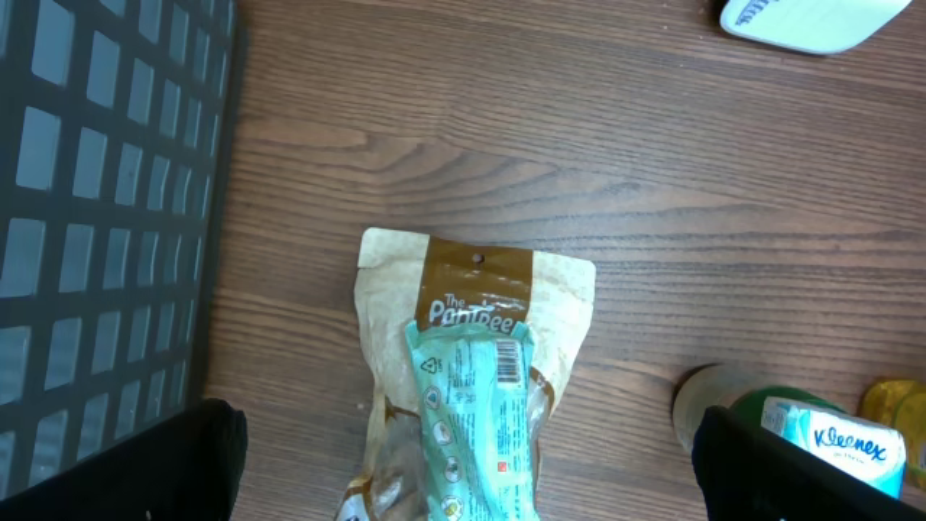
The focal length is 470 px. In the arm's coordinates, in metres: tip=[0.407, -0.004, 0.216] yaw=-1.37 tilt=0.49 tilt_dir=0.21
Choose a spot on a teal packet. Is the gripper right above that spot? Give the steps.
Teal packet: pixel (470, 361)
Where the gripper would land: (464, 330)
Offset right in the picture ≈ 0.004 m
Offset up in the picture ≈ -0.016 m
Picture right, in the arm's axes = (cos(yaw), sin(yaw)) = (cos(-1.37), sin(-1.37)) = (0.199, -0.980)
Picture up, in the arm's axes = (-sin(yaw), cos(yaw)) = (0.980, 0.199)
Move = offset right × picture right + offset up × picture up = 0.004 × (0.199, -0.980) + (-0.016) × (0.980, 0.199) = (-0.015, -0.007) m
Target = tip + move = (0.407, -0.004) + (-0.015, -0.007) = (0.392, -0.011) m
Distance to move = √((-0.015)² + (-0.007)²) = 0.017 m
Lined up (within 0.02 m)? 0.017 < 0.02, so yes
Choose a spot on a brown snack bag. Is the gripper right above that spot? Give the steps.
Brown snack bag: pixel (436, 281)
Where the gripper would land: (464, 330)
Offset right in the picture ≈ -0.018 m
Offset up in the picture ≈ 0.028 m
Picture right, in the arm's axes = (cos(yaw), sin(yaw)) = (cos(-1.37), sin(-1.37)) = (0.199, -0.980)
Picture up, in the arm's axes = (-sin(yaw), cos(yaw)) = (0.980, 0.199)
Move = offset right × picture right + offset up × picture up = -0.018 × (0.199, -0.980) + 0.028 × (0.980, 0.199) = (0.024, 0.023) m
Target = tip + move = (0.407, -0.004) + (0.024, 0.023) = (0.431, 0.019) m
Distance to move = √(0.024² + 0.023²) = 0.033 m
Lined up (within 0.02 m)? 0.033 ≥ 0.02, so no
